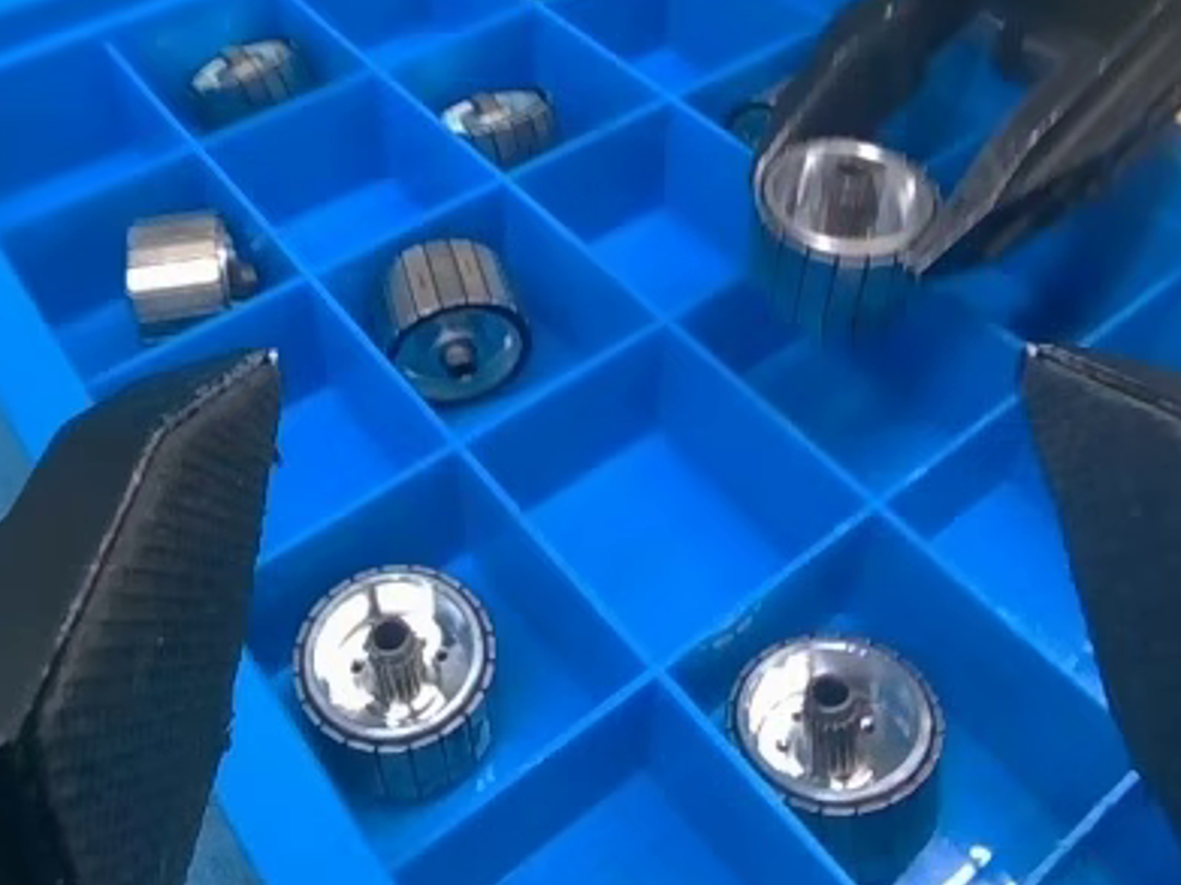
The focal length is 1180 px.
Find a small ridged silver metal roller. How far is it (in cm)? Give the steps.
Pixel: (394, 644)
Edge pixels: (394, 566), (394, 798)
Span in the image = 798 − 566 = 232 px
Real span ≈ 3.9 cm
Distance from the camera = focal length × real span / span in the image = 1180 × 3.9 / 232 = 19.8 cm
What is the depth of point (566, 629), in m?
0.209
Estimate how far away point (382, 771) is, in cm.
19.4
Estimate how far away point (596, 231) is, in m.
0.300
